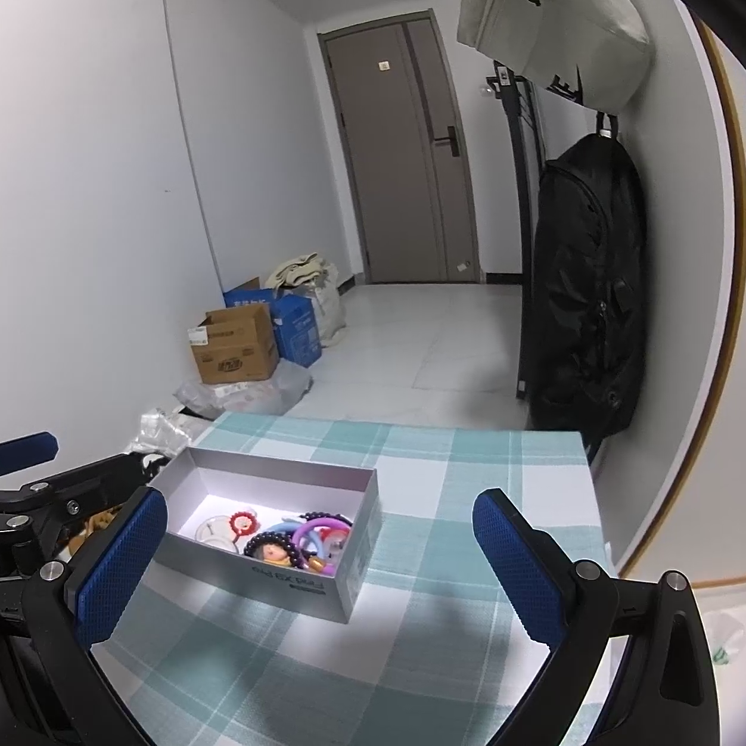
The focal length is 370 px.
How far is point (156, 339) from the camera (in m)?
1.158
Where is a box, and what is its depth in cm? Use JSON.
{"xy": [204, 483], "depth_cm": 34.1}
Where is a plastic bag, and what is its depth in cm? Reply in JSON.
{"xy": [277, 394], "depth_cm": 122.3}
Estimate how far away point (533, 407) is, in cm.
51.3
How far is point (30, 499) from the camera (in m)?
0.088
